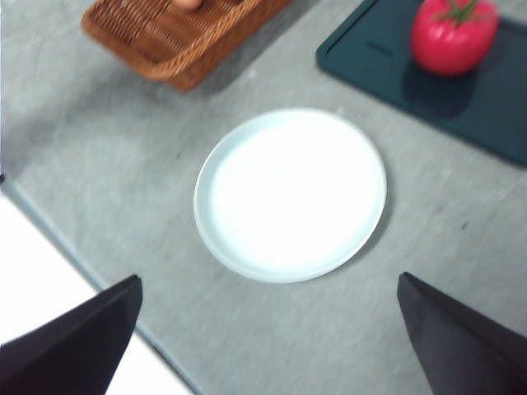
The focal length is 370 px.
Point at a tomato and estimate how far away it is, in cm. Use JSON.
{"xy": [454, 35], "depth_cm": 34.3}
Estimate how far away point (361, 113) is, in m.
0.400
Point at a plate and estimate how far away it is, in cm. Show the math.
Position in the image: (289, 194)
Opposite edges: (193, 195), (386, 195)
Apparent size = 386 − 193 = 193 px
Real size ≈ 18.8 cm
Distance from the camera = focal length × real size / apparent size = 370 × 18.8 / 193 = 36.0 cm
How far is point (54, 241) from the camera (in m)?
0.411
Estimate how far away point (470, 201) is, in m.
0.336
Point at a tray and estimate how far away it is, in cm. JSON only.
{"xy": [486, 99], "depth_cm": 37.3}
